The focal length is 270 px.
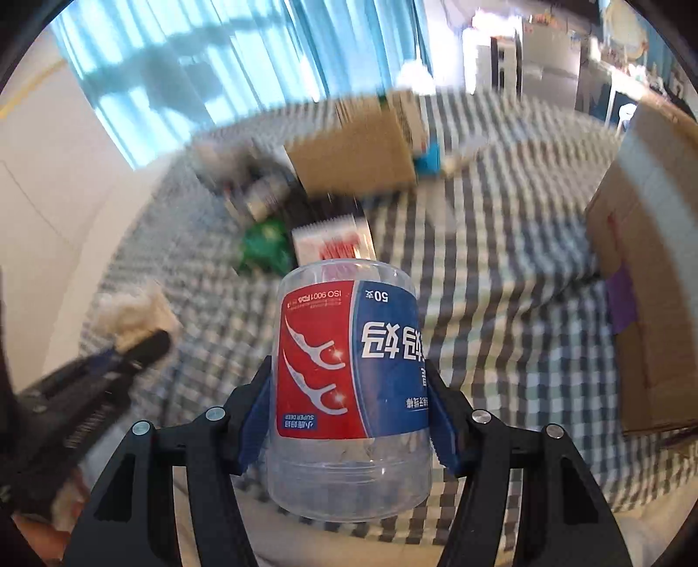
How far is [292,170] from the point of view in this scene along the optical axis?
0.896ft

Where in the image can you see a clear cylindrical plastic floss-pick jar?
(351, 392)

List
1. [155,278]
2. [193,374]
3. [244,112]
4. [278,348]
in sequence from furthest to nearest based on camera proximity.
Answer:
[244,112] > [155,278] > [193,374] > [278,348]

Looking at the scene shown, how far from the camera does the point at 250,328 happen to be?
0.22 metres

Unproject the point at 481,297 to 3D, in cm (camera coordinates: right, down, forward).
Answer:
(9.6, 0.4, 17.7)

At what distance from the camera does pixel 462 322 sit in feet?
0.59

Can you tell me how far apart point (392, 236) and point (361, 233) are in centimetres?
3.3

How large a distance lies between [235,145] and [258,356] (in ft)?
0.67

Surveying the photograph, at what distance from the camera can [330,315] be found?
9.3cm

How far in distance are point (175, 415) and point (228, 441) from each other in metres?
0.19

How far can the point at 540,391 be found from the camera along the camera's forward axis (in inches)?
5.59

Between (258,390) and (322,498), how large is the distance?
44mm

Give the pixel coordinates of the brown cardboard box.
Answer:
(645, 279)

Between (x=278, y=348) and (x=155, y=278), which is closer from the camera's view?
(x=278, y=348)

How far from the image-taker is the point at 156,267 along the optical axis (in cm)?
31.8

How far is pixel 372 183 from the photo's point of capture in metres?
0.23

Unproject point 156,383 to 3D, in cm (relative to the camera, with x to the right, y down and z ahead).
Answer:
(-19.2, 9.1, 20.9)

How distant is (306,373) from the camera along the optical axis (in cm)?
8.7

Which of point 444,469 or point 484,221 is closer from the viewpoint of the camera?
point 444,469
